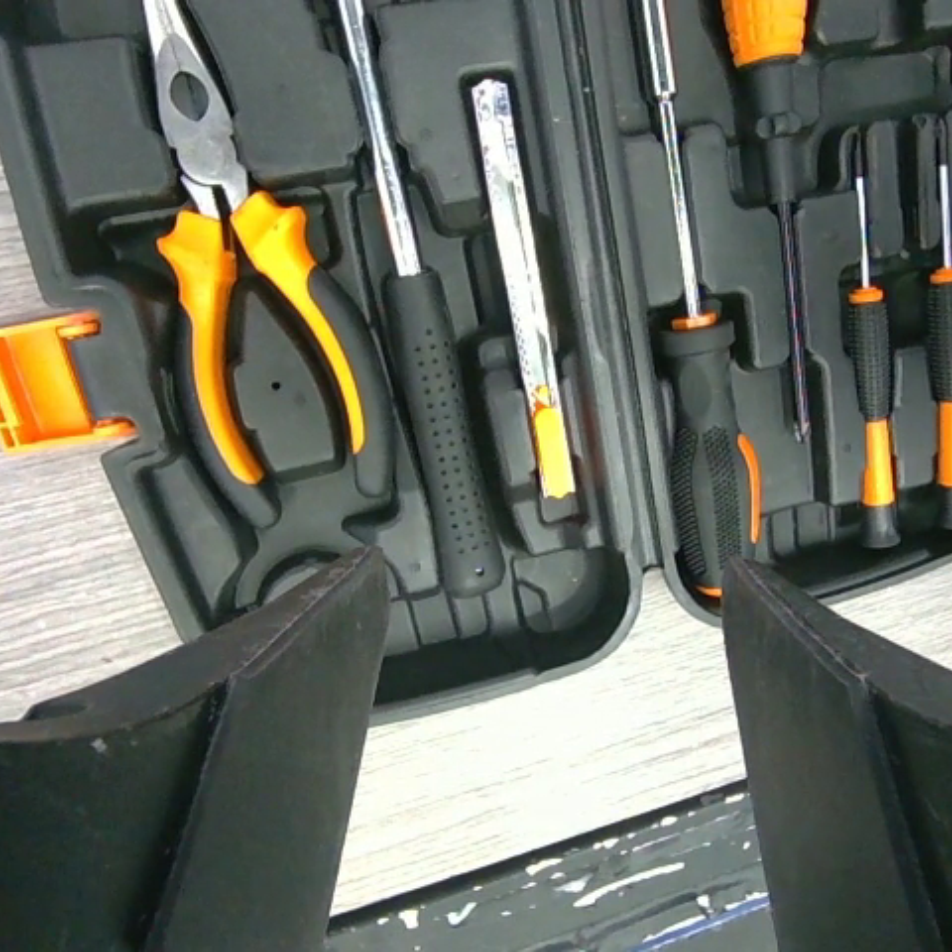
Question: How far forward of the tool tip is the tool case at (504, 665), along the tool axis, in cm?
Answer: 3.9 cm

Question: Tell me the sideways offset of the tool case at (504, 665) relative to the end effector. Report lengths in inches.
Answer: Left by 0.7 in

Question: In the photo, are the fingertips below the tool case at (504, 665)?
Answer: No

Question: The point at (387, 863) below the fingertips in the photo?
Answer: Yes

